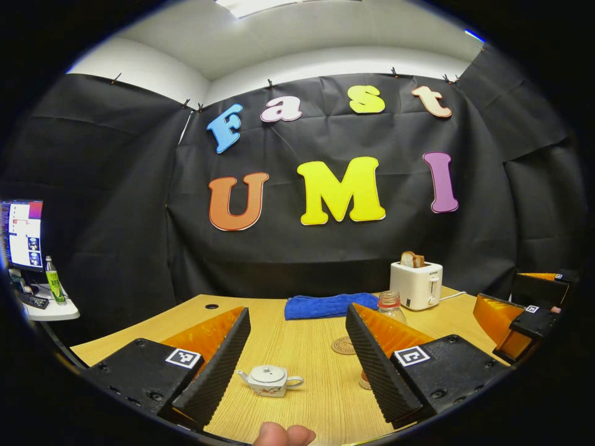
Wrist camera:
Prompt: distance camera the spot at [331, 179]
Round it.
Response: Along the camera's viewing axis, the spot at [331, 179] is 73 cm out.

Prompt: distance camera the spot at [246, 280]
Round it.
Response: Along the camera's viewing axis, the spot at [246, 280] is 74 cm out.

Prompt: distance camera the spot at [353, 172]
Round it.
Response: Along the camera's viewing axis, the spot at [353, 172] is 71 cm out.

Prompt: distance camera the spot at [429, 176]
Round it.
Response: Along the camera's viewing axis, the spot at [429, 176] is 62 cm out.

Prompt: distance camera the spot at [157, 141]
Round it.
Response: Along the camera's viewing axis, the spot at [157, 141] is 77 cm out.

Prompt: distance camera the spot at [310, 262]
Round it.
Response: Along the camera's viewing axis, the spot at [310, 262] is 70 cm out.

